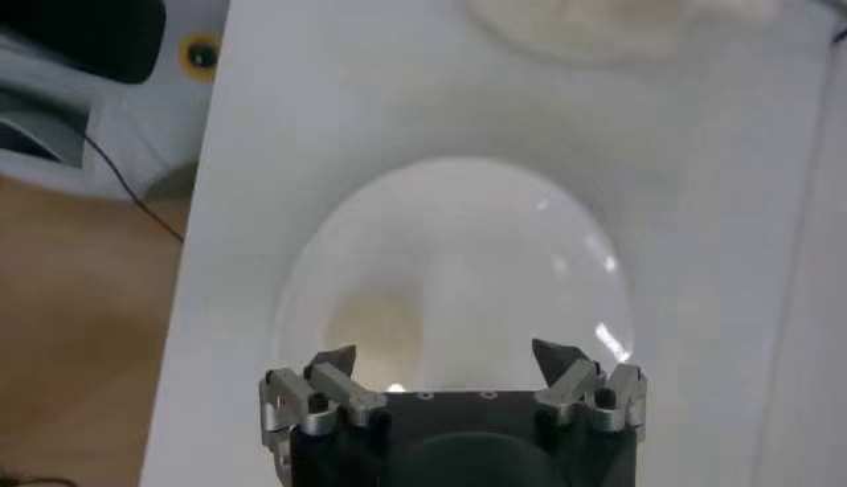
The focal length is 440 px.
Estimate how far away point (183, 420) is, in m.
0.344
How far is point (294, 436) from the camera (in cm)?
14.8
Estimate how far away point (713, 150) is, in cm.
43.6
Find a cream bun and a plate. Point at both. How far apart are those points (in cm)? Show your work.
Cream bun: at (375, 331), depth: about 37.1 cm
Plate: at (531, 237), depth: about 39.0 cm
Difference in the image plane: about 15.9 cm
Depth difference = 39.0 - 37.1 = 1.9 cm
Total distance = sqrt(difference in the image plane^2 + depth difference^2) = sqrt(15.9^2 + 1.9^2) = 16.0 cm
